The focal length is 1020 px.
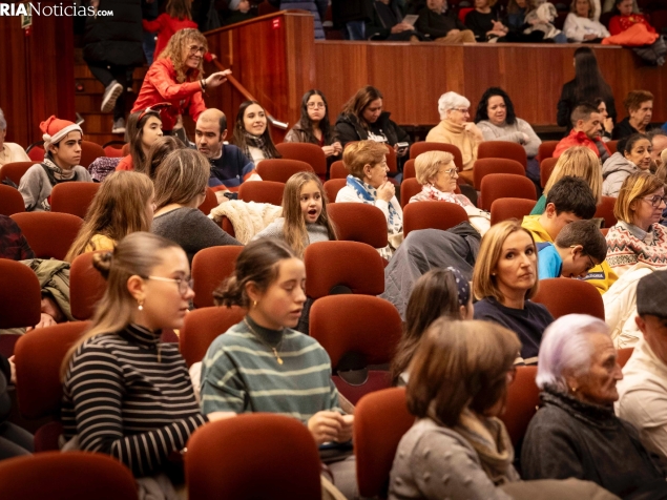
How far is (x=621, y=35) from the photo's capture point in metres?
9.06

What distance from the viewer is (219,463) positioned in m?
1.97

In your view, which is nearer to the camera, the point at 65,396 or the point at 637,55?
the point at 65,396

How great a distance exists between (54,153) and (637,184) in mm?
2740

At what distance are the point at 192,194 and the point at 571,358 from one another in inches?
72.4

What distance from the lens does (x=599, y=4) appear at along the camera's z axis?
31.1 ft

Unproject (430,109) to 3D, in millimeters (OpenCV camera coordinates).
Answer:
(790, -1147, 8319)

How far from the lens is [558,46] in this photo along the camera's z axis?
8767 millimetres

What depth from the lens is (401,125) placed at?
824cm

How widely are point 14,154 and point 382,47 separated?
333 cm

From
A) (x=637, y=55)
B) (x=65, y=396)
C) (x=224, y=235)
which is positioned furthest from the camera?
(x=637, y=55)

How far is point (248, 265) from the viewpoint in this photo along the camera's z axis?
254 centimetres

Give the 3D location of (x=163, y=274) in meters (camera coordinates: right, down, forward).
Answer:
(-0.39, 0.06, 2.33)

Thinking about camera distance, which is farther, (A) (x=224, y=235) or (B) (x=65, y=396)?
(A) (x=224, y=235)

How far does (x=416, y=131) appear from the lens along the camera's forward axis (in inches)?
333

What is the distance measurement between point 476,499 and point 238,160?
3.89m

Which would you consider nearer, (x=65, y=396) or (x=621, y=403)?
(x=65, y=396)

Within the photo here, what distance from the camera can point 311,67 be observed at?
7604 mm

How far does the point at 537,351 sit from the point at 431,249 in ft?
3.28

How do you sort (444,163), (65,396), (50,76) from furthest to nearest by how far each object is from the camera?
(50,76), (444,163), (65,396)

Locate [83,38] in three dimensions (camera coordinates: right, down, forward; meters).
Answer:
(-1.87, -1.59, 7.66)

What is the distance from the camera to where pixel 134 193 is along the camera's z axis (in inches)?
138

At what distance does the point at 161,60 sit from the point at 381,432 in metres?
4.42
